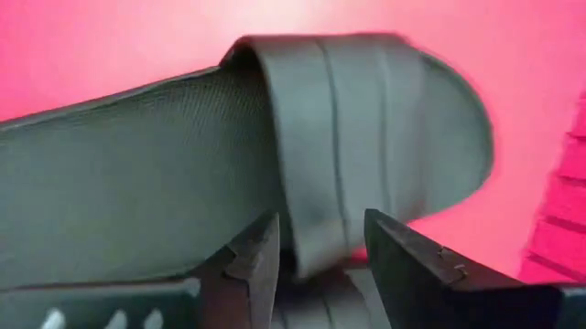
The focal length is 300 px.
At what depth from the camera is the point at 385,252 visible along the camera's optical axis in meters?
0.087

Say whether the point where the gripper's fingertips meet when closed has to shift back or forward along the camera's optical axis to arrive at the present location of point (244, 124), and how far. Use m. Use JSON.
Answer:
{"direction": "forward", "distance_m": 0.035}

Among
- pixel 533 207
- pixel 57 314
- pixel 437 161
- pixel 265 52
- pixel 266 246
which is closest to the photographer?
pixel 57 314

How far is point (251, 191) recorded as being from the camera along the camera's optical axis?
15.0 centimetres

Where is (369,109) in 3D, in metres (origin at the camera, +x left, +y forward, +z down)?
(-0.029, 0.117, -0.023)

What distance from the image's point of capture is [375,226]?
9.3 centimetres

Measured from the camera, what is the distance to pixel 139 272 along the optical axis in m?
0.140

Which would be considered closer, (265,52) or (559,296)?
(559,296)

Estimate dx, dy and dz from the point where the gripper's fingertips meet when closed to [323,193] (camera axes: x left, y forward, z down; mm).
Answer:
(-1, 4, -9)

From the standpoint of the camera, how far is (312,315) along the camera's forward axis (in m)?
0.135

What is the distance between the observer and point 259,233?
8.3cm

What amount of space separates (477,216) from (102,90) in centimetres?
24.7

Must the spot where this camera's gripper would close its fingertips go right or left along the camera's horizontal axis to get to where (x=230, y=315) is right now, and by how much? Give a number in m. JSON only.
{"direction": "left", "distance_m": 0.021}

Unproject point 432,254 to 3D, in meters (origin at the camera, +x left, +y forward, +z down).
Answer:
(-0.033, 0.070, 0.021)

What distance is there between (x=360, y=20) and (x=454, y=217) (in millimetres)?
146

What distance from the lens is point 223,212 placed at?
14.7 centimetres

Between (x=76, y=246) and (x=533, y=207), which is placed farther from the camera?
(x=533, y=207)

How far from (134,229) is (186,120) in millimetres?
56

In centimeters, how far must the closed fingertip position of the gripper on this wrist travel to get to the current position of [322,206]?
0.7

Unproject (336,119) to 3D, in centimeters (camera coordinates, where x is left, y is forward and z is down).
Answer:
(-1.5, 11.0, -1.8)

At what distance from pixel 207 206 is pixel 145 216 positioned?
0.092 feet

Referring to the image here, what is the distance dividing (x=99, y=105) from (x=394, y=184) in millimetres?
132

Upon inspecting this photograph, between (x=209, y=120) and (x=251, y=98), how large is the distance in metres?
0.023

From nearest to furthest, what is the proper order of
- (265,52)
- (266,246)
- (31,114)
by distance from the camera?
(266,246), (265,52), (31,114)

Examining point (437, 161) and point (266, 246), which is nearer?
point (266, 246)

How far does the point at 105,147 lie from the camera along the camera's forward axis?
12.8 centimetres

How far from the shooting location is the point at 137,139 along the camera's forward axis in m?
0.131
